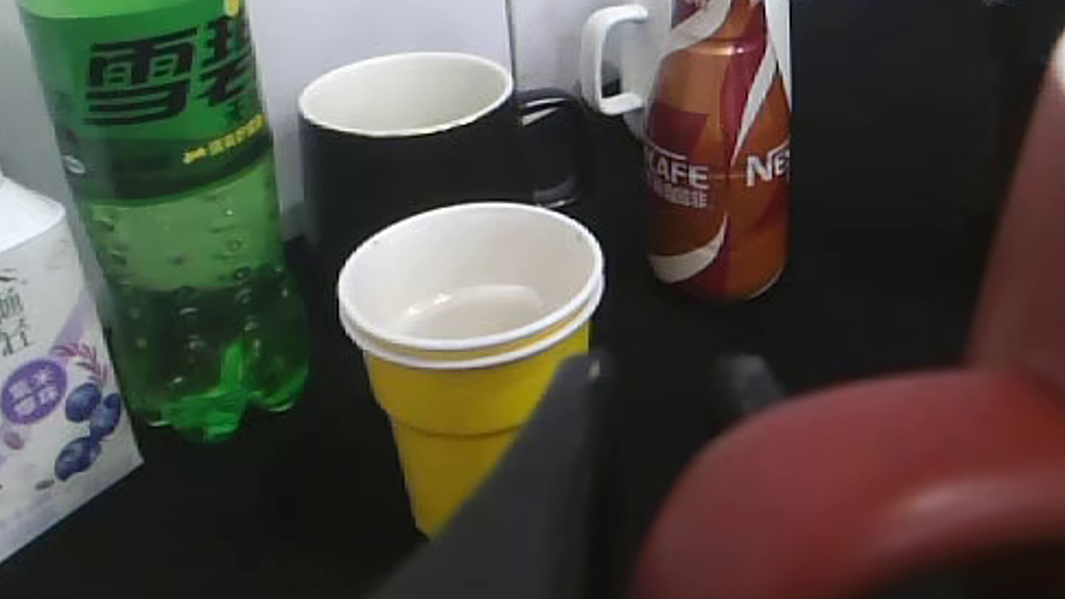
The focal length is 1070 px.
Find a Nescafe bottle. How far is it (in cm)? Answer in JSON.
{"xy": [720, 114], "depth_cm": 39.3}
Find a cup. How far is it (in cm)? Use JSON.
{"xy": [469, 300], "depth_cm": 32.9}
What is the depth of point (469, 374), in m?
0.279
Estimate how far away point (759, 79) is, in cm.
39.6
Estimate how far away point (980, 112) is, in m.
0.588
